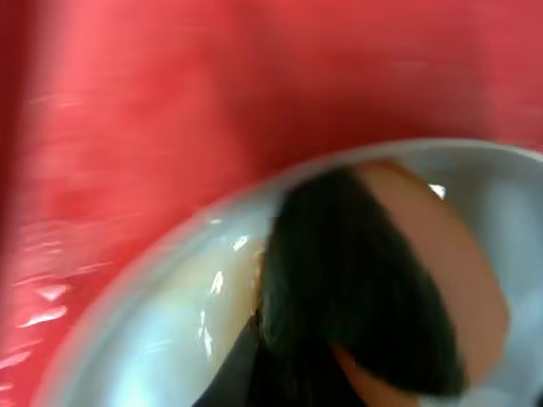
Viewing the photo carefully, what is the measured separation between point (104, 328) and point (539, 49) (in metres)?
0.139

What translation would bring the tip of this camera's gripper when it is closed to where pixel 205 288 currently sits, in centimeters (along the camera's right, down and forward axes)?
(-2.0, -1.1, 0.4)

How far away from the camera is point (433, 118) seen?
9.7cm

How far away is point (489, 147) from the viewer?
0.335 ft

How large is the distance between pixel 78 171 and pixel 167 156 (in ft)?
0.065

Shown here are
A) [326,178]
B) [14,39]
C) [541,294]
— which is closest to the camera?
[14,39]

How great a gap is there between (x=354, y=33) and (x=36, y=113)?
0.237ft

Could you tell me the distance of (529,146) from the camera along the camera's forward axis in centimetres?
10.6

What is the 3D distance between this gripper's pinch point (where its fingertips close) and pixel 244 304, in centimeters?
1.3

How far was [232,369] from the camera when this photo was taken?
0.066 meters

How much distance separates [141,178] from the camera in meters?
0.087

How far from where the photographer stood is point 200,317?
0.333ft

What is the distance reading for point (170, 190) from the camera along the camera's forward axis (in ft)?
0.295

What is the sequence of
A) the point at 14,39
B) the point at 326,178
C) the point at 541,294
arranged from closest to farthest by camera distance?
the point at 14,39 → the point at 326,178 → the point at 541,294

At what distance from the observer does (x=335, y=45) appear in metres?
0.085

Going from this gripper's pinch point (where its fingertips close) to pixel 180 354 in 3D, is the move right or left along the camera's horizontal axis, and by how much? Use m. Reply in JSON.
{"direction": "left", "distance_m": 0.028}

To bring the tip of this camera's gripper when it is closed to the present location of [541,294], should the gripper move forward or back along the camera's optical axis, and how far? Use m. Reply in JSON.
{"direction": "forward", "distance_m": 0.028}

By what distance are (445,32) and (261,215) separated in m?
0.065

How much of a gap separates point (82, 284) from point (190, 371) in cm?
4.0

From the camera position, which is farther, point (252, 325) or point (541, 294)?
point (541, 294)

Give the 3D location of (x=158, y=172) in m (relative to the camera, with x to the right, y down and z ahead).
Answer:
(-0.027, -0.007, 0.088)

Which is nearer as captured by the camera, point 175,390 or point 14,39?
point 14,39

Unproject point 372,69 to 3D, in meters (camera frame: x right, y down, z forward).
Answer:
(0.025, -0.033, 0.089)

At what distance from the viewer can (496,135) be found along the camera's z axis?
103mm

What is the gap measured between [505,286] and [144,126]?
12.2 cm

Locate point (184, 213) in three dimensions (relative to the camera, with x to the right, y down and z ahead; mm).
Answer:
(-22, 2, 93)

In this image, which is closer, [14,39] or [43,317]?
[14,39]
